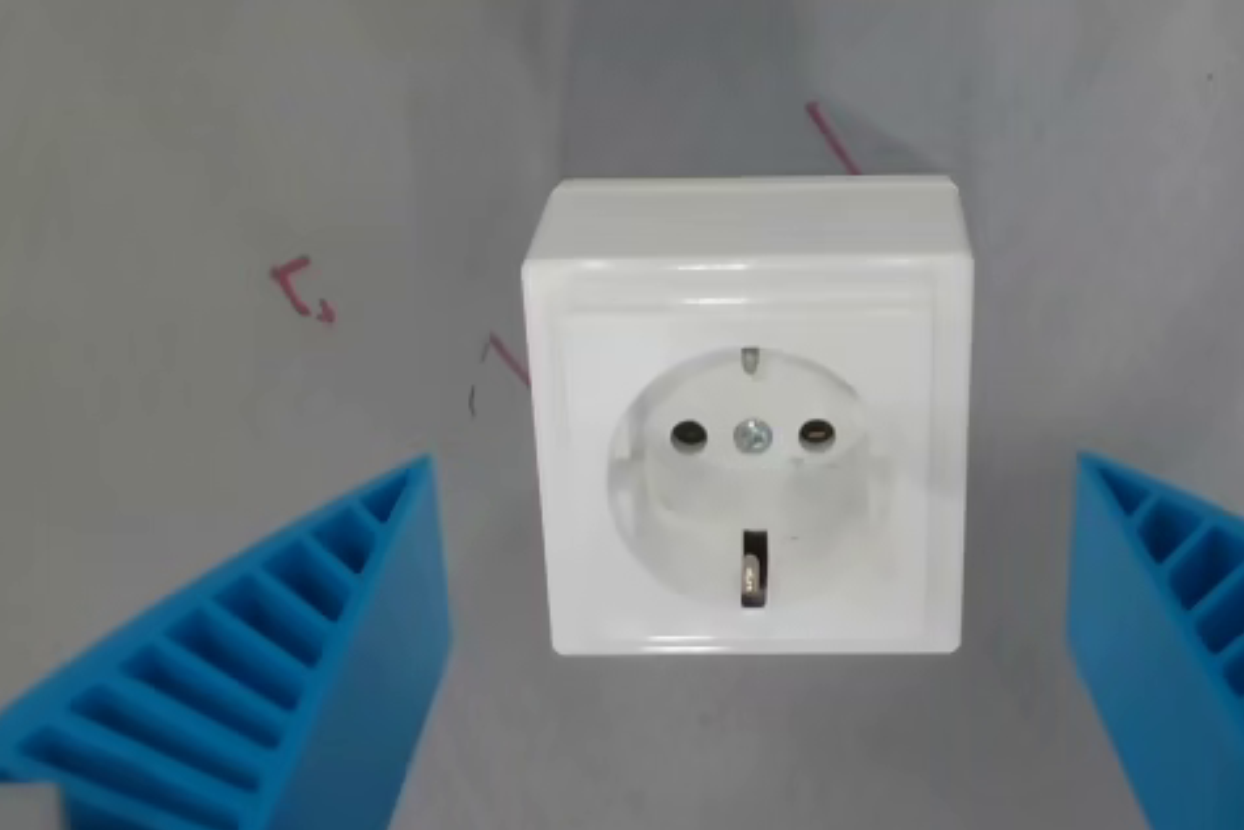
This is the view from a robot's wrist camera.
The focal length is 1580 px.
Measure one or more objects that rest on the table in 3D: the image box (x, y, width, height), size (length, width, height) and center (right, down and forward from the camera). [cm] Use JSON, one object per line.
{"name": "white power socket", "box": [524, 178, 448, 477], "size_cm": [6.1, 6.0, 5.1], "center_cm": [2.0, -0.2, 24.2]}

